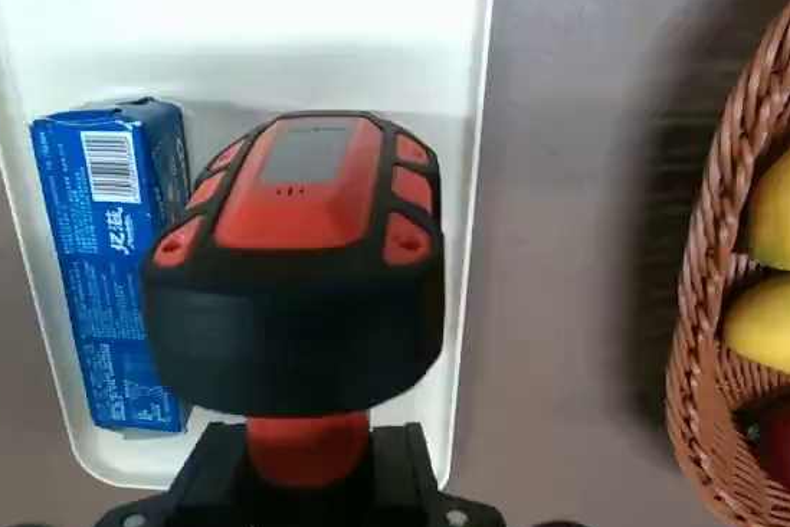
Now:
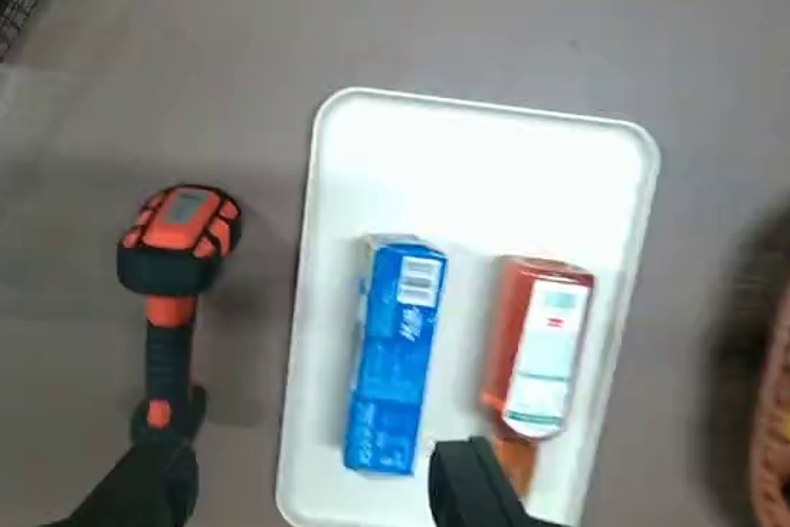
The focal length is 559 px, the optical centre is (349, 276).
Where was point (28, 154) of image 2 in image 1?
out of view
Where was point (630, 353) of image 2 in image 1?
[502, 242]
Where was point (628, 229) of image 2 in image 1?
[472, 48]
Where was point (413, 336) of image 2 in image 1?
[127, 248]
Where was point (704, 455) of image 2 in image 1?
[626, 375]
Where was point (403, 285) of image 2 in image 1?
[93, 176]
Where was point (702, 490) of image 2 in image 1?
[626, 418]
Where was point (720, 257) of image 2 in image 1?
[631, 77]
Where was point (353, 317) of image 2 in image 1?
hidden
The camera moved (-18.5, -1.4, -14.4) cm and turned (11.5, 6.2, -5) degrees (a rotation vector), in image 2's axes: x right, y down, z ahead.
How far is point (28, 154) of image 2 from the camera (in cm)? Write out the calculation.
In image 1: out of view, so can't triangulate
Depth ≈ 43.6 cm
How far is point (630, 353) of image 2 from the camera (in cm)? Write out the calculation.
In image 1: (502, 242)
Lens distortion: small
With the camera's turn undone = (502, 242) rotated by (-11.5, -6.2, 5) degrees = (437, 365)
Disparity in x = 437 − 630 = -193 px
Pixels from centre = 437 − 349 = 88 px
Depth = (focal length × move right − pixels from centre × move ahead) ÷ disparity = (559 × (-18.5) − 88 × (-14.4)) ÷ (-193) = (-10341.5 − (-1267.2)) ÷ (-193) = -9074.3 ÷ (-193) = 47.0 cm
